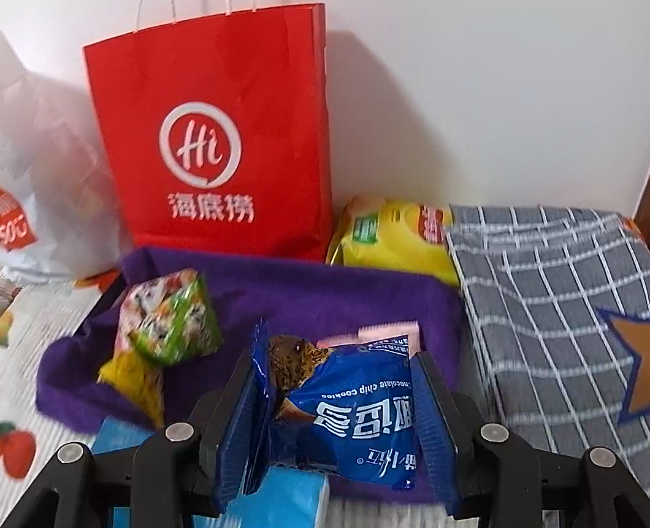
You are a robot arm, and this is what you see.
[request] Camera distance of the point at 75,418?
[reply] About 238 millimetres
[request] Which sits further from the lens, the point at 159,238 or the point at 159,376?
[reply] The point at 159,238
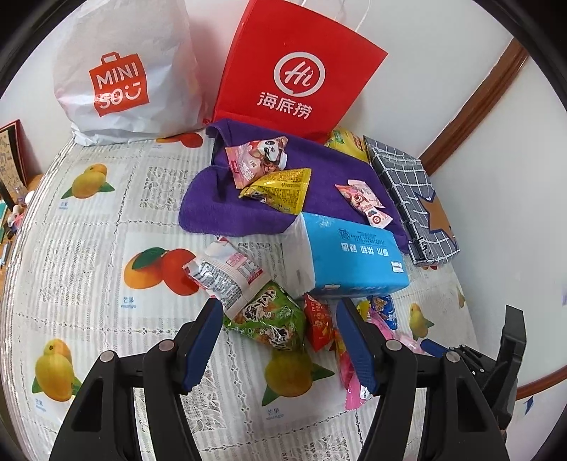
[request] Camera distance of the point at 264,79?
[reply] About 270 millimetres
[request] Which sits further from the lens, the point at 207,352 or the point at 264,327?
[reply] The point at 264,327
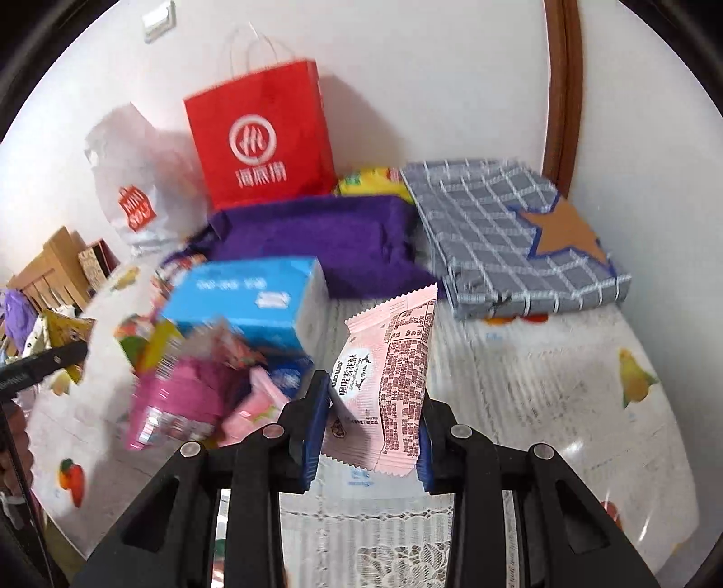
[request] Camera distance of the point at 201,215?
[reply] About 453 millimetres
[request] Which sits further from the lens, the point at 408,431 or the point at 371,344?
[reply] The point at 371,344
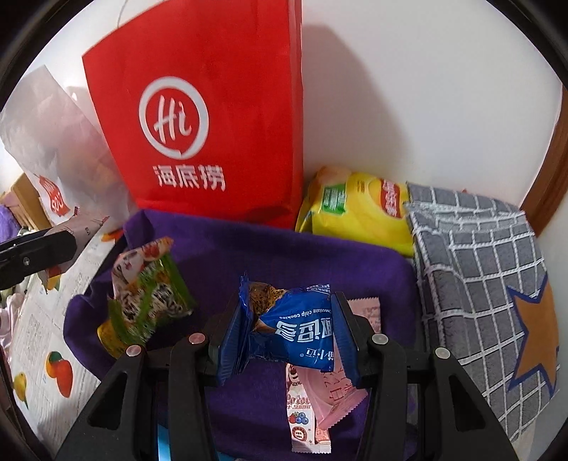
[request] Camera distance of the point at 326,335?
[reply] About 100 millimetres
[request] Which sits further from the lens, the point at 377,77 or the point at 121,226?
[reply] The point at 121,226
